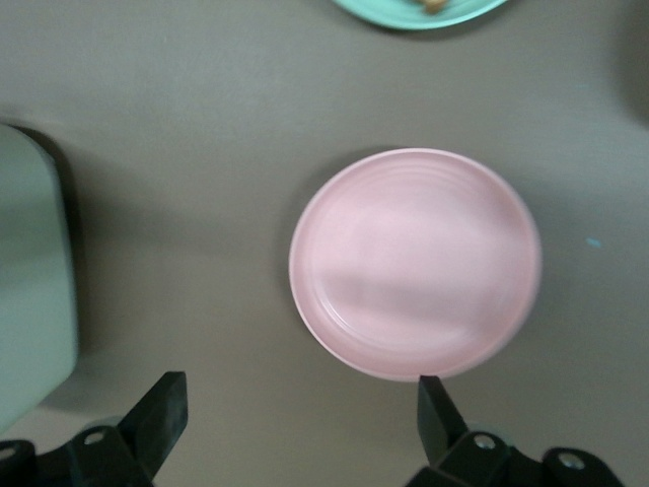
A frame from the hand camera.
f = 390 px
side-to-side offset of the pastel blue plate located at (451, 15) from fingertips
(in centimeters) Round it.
10 centimeters right, approximately.
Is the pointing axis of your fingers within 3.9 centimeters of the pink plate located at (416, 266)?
No
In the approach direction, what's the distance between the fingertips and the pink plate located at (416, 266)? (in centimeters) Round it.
I'd say 18 centimeters.
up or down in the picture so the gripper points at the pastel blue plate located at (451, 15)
Head up to aim at the pastel blue plate located at (451, 15).
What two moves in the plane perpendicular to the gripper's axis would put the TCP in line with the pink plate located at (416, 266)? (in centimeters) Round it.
To line the gripper up with the pink plate located at (416, 266) in its own frame, it should move 9 centimeters right and 3 centimeters up.
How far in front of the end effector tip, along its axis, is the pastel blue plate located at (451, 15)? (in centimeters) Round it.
Looks like 13 centimeters.
